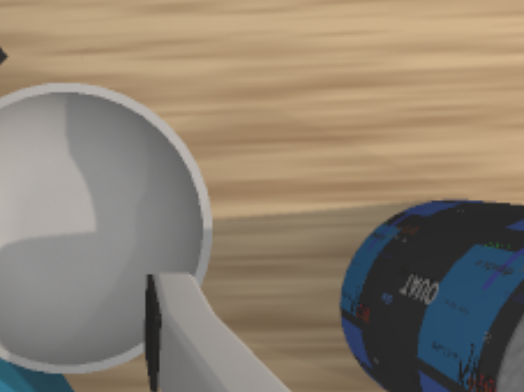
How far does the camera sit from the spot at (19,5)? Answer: approximately 22.8 cm
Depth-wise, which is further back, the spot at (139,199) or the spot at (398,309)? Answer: the spot at (139,199)
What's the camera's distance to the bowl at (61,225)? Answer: approximately 23.0 cm
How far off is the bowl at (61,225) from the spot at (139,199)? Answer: approximately 3.0 cm
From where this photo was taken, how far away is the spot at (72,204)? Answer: approximately 23.1 cm
